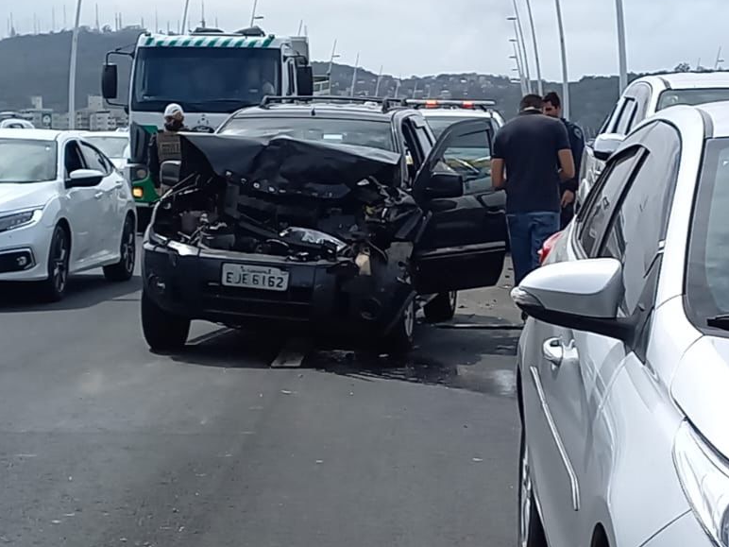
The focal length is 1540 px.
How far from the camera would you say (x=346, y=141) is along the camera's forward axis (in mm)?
12305

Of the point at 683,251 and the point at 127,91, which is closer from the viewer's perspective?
the point at 683,251

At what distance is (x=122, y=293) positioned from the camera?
617 inches

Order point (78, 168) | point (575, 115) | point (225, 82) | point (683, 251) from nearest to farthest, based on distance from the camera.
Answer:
point (683, 251) → point (78, 168) → point (225, 82) → point (575, 115)

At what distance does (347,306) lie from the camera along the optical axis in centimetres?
1056

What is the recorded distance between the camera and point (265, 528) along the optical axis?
20.2 ft

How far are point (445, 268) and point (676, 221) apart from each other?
24.9 feet

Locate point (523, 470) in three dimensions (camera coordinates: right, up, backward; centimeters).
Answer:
(57, -71, -554)

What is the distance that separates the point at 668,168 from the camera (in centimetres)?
435

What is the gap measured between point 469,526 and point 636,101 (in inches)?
299

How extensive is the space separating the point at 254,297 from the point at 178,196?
1.08m

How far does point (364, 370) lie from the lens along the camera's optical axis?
1059cm

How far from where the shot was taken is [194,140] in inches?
429

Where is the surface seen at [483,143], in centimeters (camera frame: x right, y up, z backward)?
(149, 164, -1953)

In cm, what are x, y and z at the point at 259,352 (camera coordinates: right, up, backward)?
(-78, -59, -1137)

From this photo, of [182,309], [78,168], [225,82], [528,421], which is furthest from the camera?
[225,82]

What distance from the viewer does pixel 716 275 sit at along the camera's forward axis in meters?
3.68

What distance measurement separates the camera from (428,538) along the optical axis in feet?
19.8

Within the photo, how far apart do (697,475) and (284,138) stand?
8166 millimetres

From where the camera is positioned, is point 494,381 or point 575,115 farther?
point 575,115

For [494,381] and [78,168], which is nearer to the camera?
[494,381]

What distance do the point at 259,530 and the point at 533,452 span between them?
1.49 metres

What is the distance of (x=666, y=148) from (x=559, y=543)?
1.19 m
